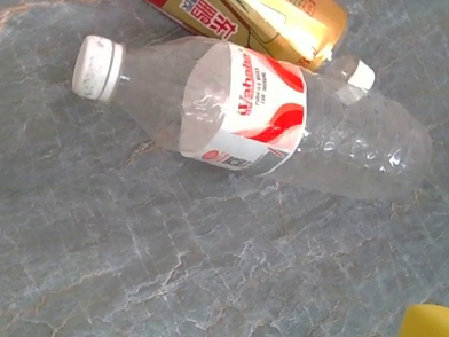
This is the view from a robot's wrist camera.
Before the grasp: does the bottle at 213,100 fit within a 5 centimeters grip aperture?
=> No
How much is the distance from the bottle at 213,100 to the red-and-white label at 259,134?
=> 3.1 centimeters
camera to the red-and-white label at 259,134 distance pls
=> 23.5 centimeters
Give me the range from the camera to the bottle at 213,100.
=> 22.6 centimeters
